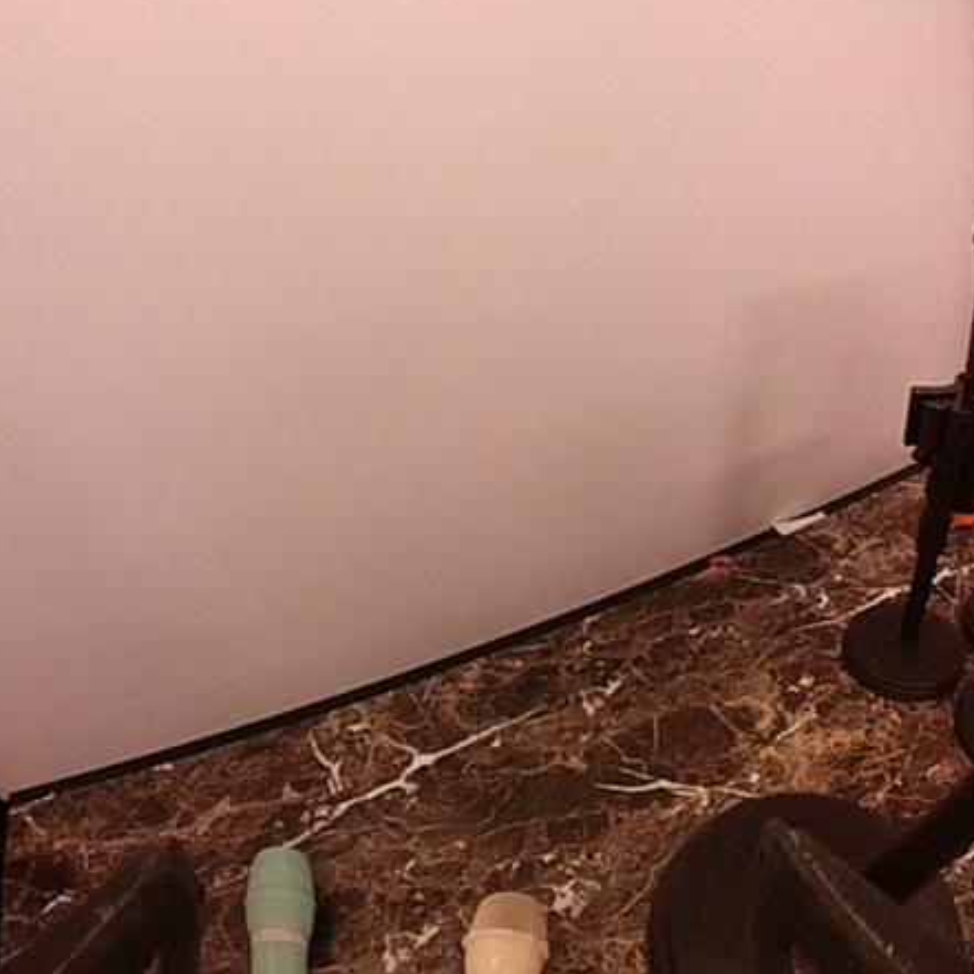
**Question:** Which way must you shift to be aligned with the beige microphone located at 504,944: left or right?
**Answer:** right

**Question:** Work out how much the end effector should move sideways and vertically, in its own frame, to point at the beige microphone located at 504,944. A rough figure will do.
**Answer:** right: 1 in / down: 11 in

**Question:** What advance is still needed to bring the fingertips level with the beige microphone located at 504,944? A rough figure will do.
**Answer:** 7 in

